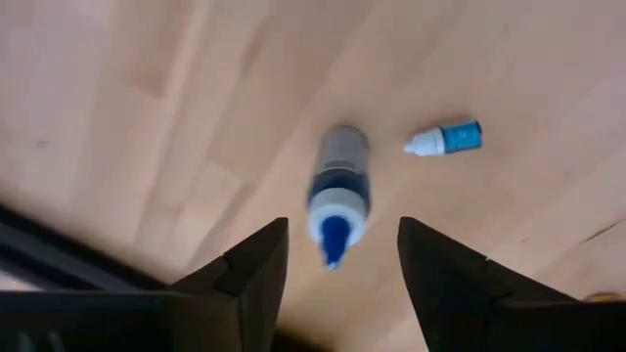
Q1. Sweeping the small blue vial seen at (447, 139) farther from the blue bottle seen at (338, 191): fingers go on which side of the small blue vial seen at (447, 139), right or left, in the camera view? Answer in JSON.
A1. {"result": "left"}

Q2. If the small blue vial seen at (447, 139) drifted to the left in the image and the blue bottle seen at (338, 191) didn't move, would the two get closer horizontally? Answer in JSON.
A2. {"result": "yes"}

